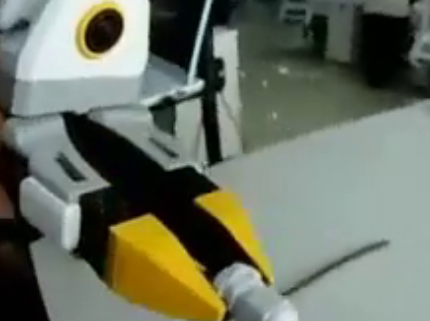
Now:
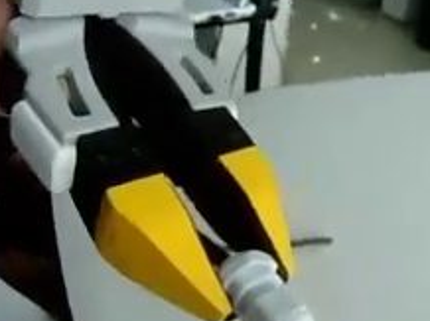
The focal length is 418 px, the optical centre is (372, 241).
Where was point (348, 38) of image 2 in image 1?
[299, 90]
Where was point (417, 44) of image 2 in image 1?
[367, 84]
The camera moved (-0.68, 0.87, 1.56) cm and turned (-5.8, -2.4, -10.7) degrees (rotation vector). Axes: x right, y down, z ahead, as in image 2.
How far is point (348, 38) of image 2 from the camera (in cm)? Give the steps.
In image 1: (299, 90)
Lens distortion: too large to triangulate
Depth ≈ 315.0 cm
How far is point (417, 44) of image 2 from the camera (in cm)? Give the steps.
In image 1: (367, 84)
Lens distortion: too large to triangulate
Depth ≈ 339.6 cm
